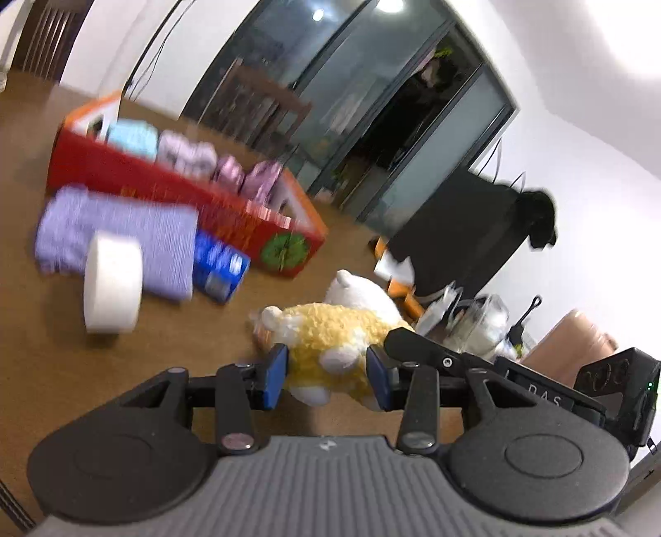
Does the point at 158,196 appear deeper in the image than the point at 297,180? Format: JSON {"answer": false}
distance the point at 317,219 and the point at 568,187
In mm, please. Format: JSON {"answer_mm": 2933}
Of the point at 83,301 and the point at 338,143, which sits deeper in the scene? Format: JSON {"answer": "point at 338,143"}
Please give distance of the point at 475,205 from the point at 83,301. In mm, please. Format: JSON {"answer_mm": 715}
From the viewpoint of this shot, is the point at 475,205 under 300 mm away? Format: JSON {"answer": false}
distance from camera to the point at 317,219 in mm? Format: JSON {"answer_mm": 395}
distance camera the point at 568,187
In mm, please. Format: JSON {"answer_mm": 2139}
